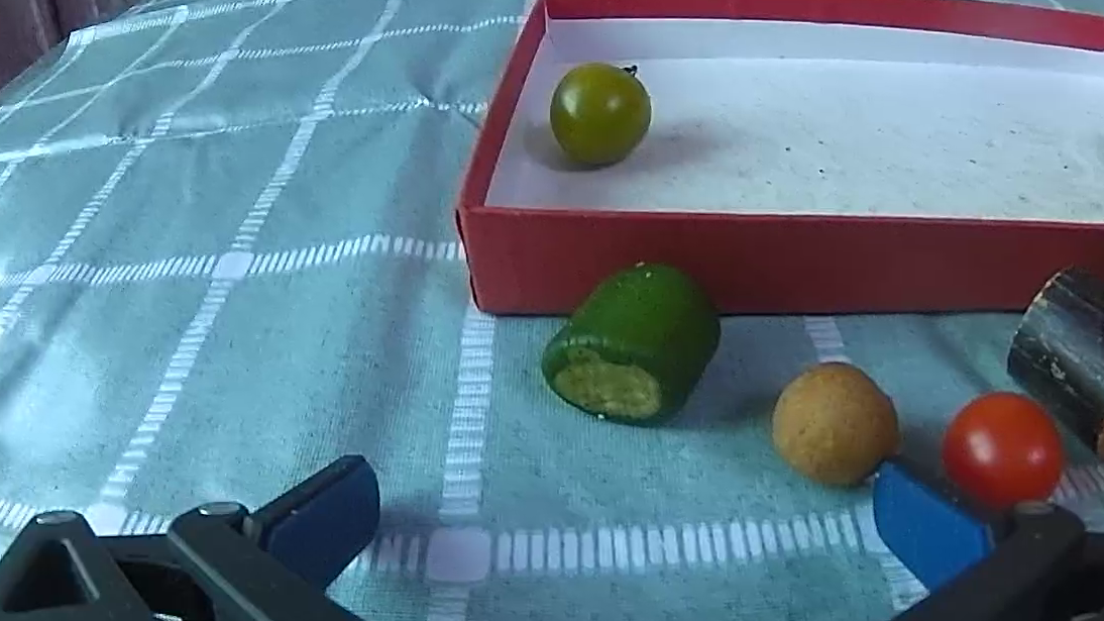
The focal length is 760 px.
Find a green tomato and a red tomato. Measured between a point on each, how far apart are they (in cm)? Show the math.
Green tomato: pixel (600, 104), depth ≈ 24.3 cm
Red tomato: pixel (999, 450), depth ≈ 13.8 cm
Difference across the image ≈ 12.6 cm
Depth difference = 24.3 - 13.8 = 10.5 cm
Straight-line distance = √(difference across the image² + depth difference²) = √(12.6² + 10.5²) = 16.4 cm
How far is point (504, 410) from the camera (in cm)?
17.4
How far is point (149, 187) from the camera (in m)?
0.27
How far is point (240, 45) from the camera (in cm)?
39.2
